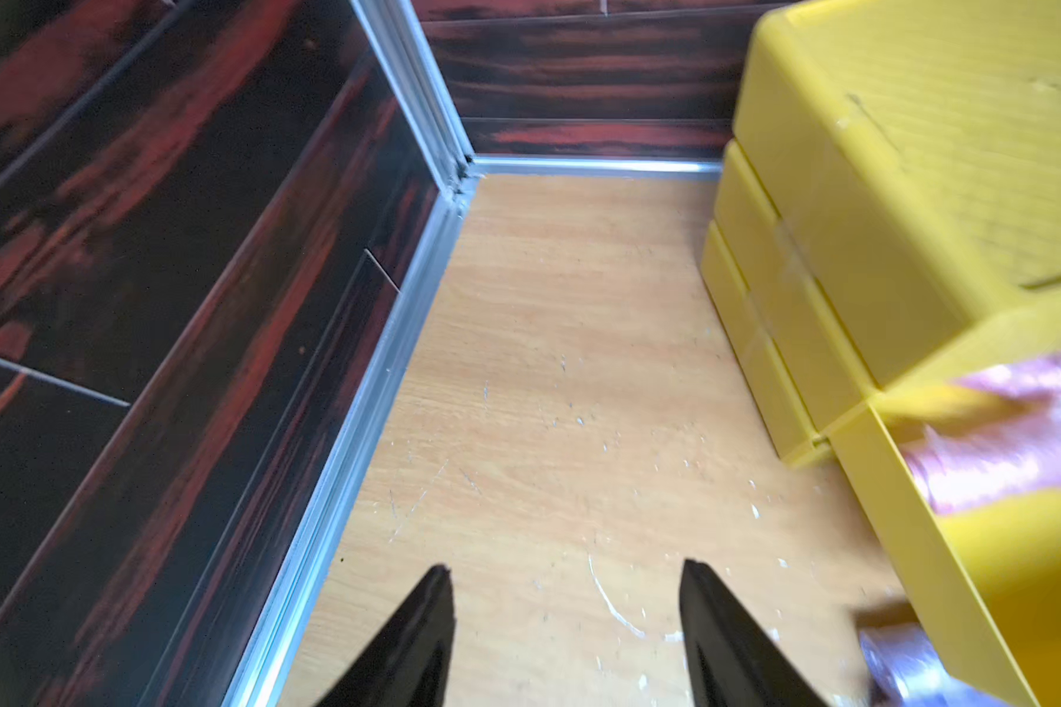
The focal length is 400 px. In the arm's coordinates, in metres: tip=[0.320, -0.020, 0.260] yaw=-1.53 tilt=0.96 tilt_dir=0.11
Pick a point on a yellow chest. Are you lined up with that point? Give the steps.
Yellow chest: at (886, 201)
Going straight down, the gripper lands at: (596, 582)
Error right in the image ≈ 0.143 m
Error up in the image ≈ 0.138 m
Image right, in the arm's axes = (cos(yaw), sin(yaw)) = (cos(-1.53), sin(-1.53)) = (0.041, -0.999)
Image up, in the arm's axes = (-sin(yaw), cos(yaw)) = (0.999, 0.041)
Move = error right × image right + error up × image up = 0.143 × (0.041, -0.999) + 0.138 × (0.999, 0.041) = (0.144, -0.137) m
New position = tip + move = (0.320, -0.020) + (0.144, -0.137) = (0.464, -0.157) m
Length of the move = √(0.144² + (-0.137)²) = 0.199 m
Lined up (within 0.02 m)? 0.199 ≥ 0.02, so no
